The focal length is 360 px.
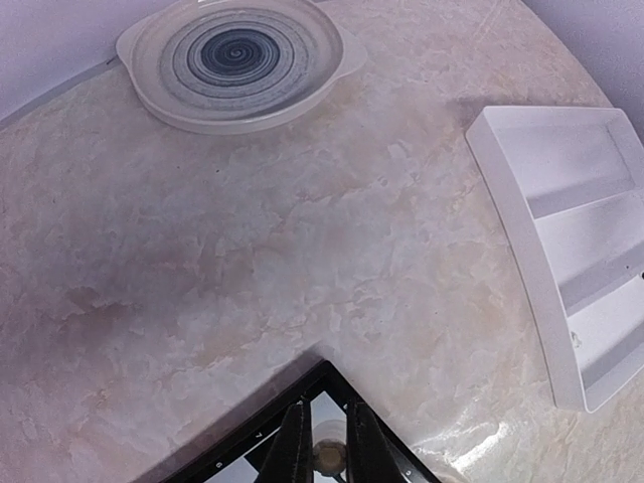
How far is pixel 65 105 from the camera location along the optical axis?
250mm

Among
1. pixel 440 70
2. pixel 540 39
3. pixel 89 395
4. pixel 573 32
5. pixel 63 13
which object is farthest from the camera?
pixel 573 32

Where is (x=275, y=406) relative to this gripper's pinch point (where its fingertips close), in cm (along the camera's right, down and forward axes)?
(-3.0, 4.6, 10.0)

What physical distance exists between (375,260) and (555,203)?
197 millimetres

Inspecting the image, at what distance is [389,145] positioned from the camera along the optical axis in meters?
0.28

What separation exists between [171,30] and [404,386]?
0.36 meters

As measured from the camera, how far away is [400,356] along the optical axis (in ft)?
0.75

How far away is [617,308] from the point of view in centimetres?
26.6

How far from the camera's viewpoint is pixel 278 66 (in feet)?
0.91

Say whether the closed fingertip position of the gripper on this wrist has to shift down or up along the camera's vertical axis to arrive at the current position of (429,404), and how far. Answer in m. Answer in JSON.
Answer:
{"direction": "down", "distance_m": 0.061}

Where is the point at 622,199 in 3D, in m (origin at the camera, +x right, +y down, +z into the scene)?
(0.351, -0.050, 0.312)

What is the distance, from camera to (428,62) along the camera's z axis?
31.9cm

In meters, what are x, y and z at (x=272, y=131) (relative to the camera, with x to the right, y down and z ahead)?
(-0.040, -0.087, 0.267)

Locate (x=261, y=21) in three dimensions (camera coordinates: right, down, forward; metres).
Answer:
(-0.059, -0.210, 0.291)

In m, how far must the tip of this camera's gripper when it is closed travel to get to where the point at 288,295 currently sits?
0.14

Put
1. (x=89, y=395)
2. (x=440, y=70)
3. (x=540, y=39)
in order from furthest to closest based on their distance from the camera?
(x=540, y=39)
(x=440, y=70)
(x=89, y=395)

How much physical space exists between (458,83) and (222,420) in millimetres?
358

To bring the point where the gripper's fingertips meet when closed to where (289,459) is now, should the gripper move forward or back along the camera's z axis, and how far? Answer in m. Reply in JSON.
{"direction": "back", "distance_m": 0.028}

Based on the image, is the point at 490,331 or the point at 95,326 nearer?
the point at 95,326

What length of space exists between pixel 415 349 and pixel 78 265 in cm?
24.6

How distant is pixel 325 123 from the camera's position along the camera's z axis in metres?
0.28

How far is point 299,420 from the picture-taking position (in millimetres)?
81

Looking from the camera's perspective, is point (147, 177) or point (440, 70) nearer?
point (147, 177)

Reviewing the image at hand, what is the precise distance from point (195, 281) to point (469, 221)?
0.21 metres

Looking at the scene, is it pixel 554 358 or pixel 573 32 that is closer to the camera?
pixel 554 358

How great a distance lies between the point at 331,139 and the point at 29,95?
0.32 m

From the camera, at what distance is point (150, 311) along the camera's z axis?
0.702 ft
